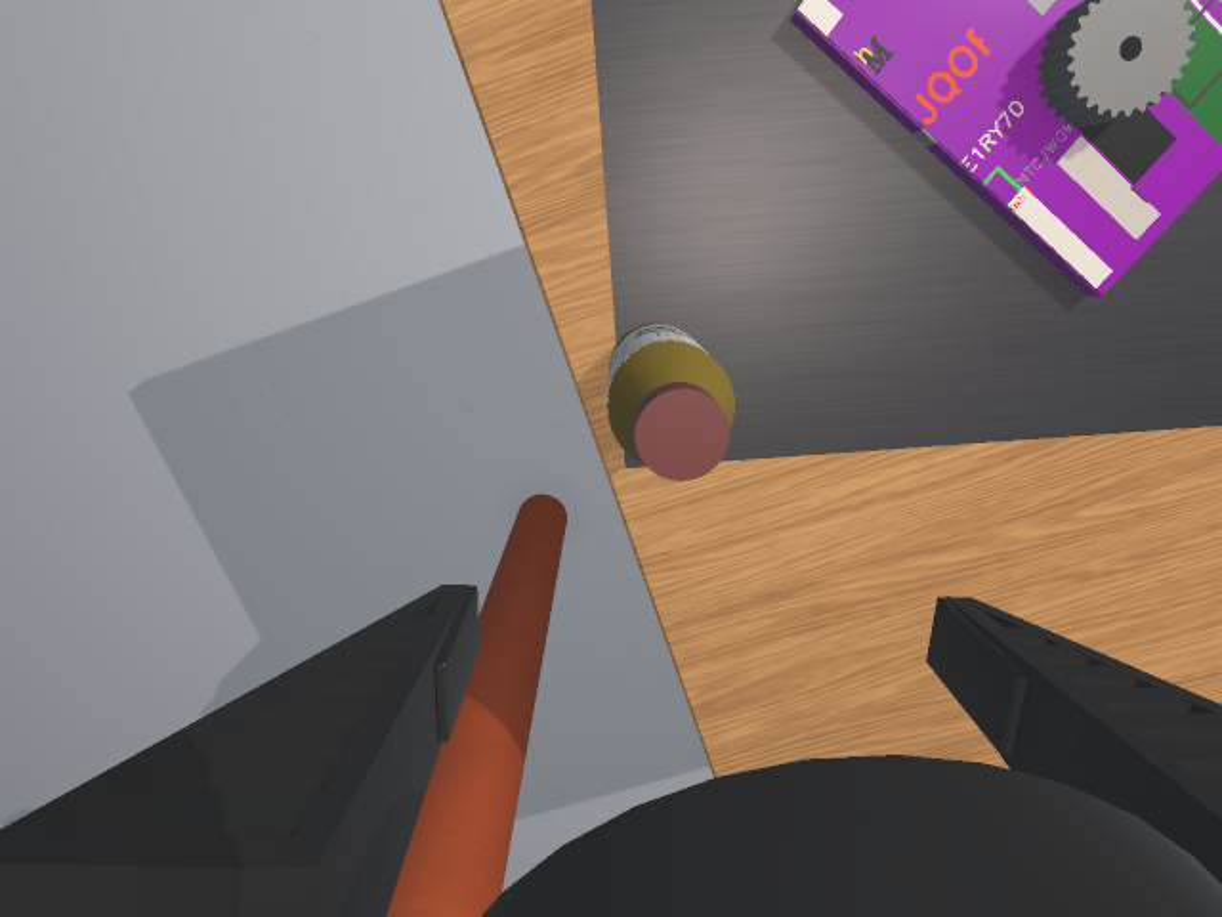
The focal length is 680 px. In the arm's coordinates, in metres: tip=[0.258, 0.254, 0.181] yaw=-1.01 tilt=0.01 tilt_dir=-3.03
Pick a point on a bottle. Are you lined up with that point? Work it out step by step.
Bottle: at (674, 411)
Where the gripper would land: (666, 472)
Error right in the picture ≈ 0.001 m
Error up in the picture ≈ 0.021 m
Picture right, in the arm's axes = (cos(yaw), sin(yaw)) = (cos(-1.01), sin(-1.01)) = (0.532, -0.847)
Picture up, in the arm's axes = (-sin(yaw), cos(yaw)) = (0.847, 0.532)
Move = error right * picture right + error up * picture up = 0.001 * (0.532, -0.847) + 0.021 * (0.847, 0.532) = (0.018, 0.010) m
Goal = tip + move = (0.258, 0.254) + (0.018, 0.010) = (0.276, 0.264) m
Length of the move = sqrt(0.018^2 + 0.010^2) = 0.021 m
Lined up (within 0.02 m)? 0.021 >= 0.02, so no
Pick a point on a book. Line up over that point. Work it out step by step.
Book: at (1011, 130)
Where the gripper would land: (666, 472)
Error right in the picture ≈ 0.157 m
Error up in the picture ≈ 0.126 m
Picture right, in the arm's axes = (cos(yaw), sin(yaw)) = (cos(-1.01), sin(-1.01)) = (0.532, -0.847)
Picture up, in the arm's axes = (-sin(yaw), cos(yaw)) = (0.847, 0.532)
Move = error right * picture right + error up * picture up = 0.157 * (0.532, -0.847) + 0.126 * (0.847, 0.532) = (0.190, -0.066) m
Goal = tip + move = (0.258, 0.254) + (0.190, -0.066) = (0.448, 0.188) m
Length of the move = sqrt(0.190^2 + (-0.066)^2) = 0.201 m
Lined up before the move (within 0.02 m)? 0.201 >= 0.02, so no
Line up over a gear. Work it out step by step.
Gear: at (1114, 58)
Where the gripper would land: (666, 472)
Error right in the picture ≈ 0.183 m
Error up in the picture ≈ 0.150 m
Picture right, in the arm's axes = (cos(yaw), sin(yaw)) = (cos(-1.01), sin(-1.01)) = (0.532, -0.847)
Picture up, in the arm's axes = (-sin(yaw), cos(yaw)) = (0.847, 0.532)
Move = error right * picture right + error up * picture up = 0.183 * (0.532, -0.847) + 0.150 * (0.847, 0.532) = (0.224, -0.075) m
Goal = tip + move = (0.258, 0.254) + (0.224, -0.075) = (0.482, 0.179) m
Length of the move = sqrt(0.224^2 + (-0.075)^2) = 0.236 m
Lined up before the move (within 0.02 m)? 0.236 >= 0.02, so no
